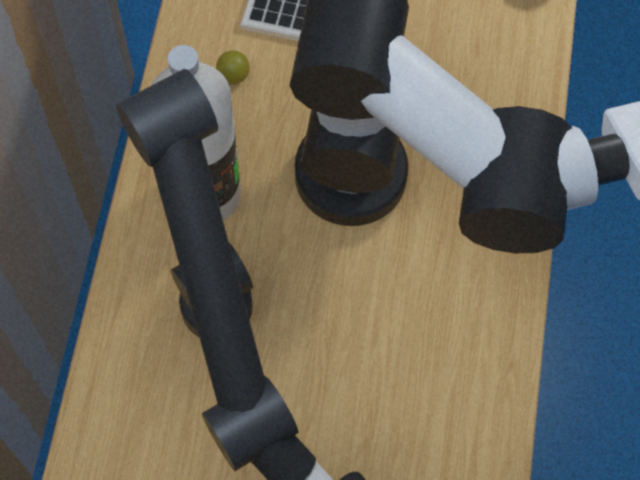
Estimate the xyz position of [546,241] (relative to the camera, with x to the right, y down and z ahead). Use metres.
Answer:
(0.227, 0.002, 1.286)

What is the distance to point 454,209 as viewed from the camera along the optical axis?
5.134 feet

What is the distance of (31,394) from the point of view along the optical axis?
216.8 centimetres

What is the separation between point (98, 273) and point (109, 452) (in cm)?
21.8

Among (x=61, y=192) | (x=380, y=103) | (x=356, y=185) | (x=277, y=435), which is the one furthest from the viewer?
(x=61, y=192)

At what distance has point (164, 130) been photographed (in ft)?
3.687

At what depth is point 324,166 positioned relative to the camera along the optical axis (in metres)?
1.442

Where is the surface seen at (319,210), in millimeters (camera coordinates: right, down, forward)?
(-1, -35, 1537)

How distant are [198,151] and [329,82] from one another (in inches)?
7.40

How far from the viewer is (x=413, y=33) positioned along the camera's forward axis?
1665 mm

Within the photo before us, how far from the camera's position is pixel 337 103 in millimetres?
1308

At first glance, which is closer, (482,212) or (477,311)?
(482,212)

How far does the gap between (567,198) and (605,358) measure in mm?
1146

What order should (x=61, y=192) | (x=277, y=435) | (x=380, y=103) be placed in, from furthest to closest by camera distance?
(x=61, y=192), (x=380, y=103), (x=277, y=435)

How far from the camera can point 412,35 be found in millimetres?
1664

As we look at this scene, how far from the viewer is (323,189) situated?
1.535 metres

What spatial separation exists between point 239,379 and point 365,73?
32.0 cm

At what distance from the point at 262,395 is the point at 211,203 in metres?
0.186

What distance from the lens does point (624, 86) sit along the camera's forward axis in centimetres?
259.1

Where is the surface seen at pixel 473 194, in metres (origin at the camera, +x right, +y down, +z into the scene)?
(0.151, -0.045, 1.265)

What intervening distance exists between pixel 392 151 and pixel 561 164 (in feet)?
0.752

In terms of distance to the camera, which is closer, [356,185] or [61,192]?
[356,185]
